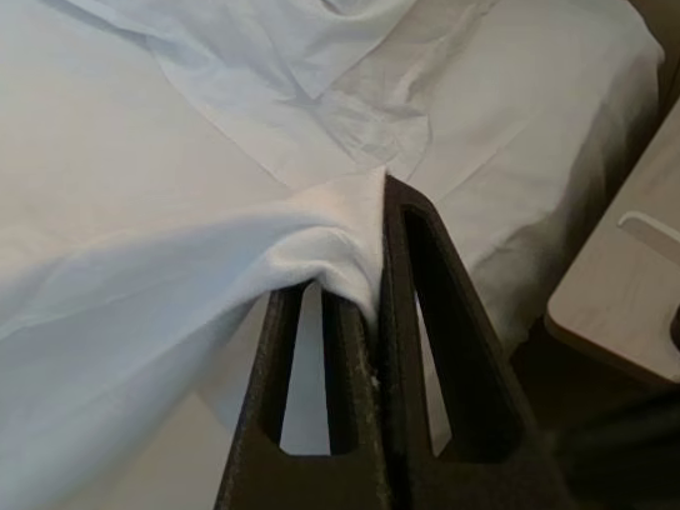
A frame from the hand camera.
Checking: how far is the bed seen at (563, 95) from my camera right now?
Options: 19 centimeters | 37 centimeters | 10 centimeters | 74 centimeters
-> 74 centimeters
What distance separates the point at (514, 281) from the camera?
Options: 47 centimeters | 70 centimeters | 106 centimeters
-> 70 centimeters
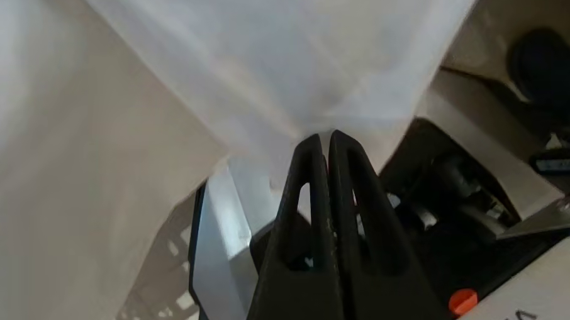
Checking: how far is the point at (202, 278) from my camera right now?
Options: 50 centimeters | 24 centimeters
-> 50 centimeters
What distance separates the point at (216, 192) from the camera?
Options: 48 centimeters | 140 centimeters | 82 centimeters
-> 48 centimeters
